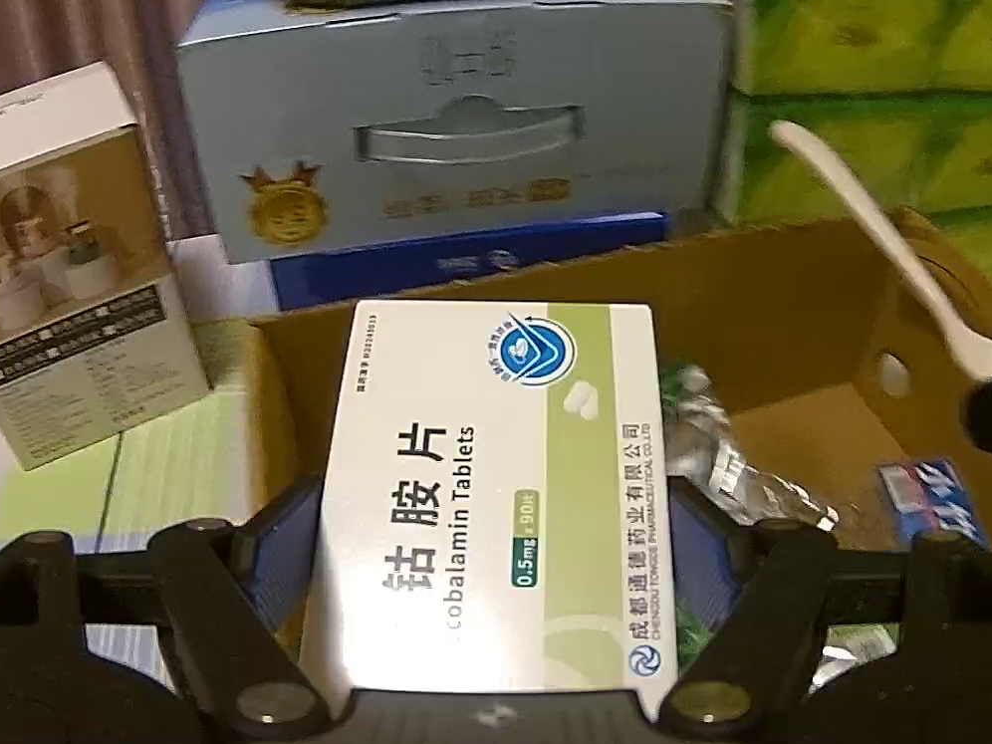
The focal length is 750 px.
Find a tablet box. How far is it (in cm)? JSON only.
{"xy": [492, 491], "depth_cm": 11.1}
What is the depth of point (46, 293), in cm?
33.8
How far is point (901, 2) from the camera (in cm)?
35.1
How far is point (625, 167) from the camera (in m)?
0.40
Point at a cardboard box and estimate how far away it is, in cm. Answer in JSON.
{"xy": [801, 282], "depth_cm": 36.3}
